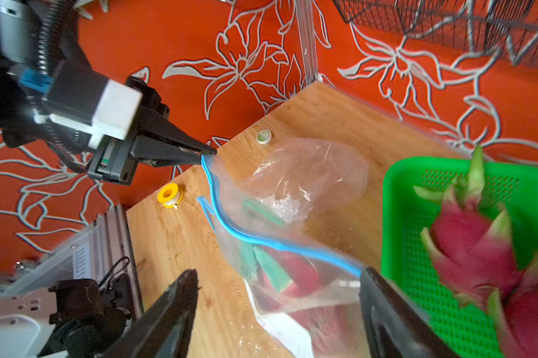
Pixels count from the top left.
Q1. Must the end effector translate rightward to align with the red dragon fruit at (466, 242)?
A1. yep

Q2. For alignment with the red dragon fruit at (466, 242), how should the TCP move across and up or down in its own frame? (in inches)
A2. right: 10.5 / down: 6.3

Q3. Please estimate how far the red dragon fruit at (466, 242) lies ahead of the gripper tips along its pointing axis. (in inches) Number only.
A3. 6.8

